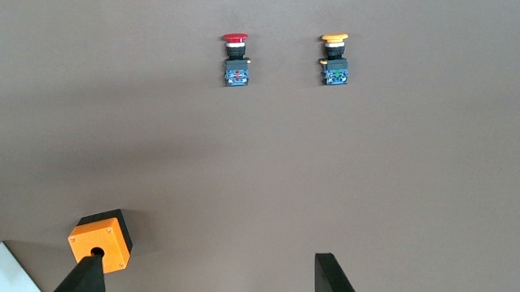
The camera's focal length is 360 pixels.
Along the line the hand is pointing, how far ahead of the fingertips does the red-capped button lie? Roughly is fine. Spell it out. three hundred eighty-nine millimetres
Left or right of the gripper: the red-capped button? right
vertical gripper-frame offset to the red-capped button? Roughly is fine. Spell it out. up: one hundred fifty-five millimetres
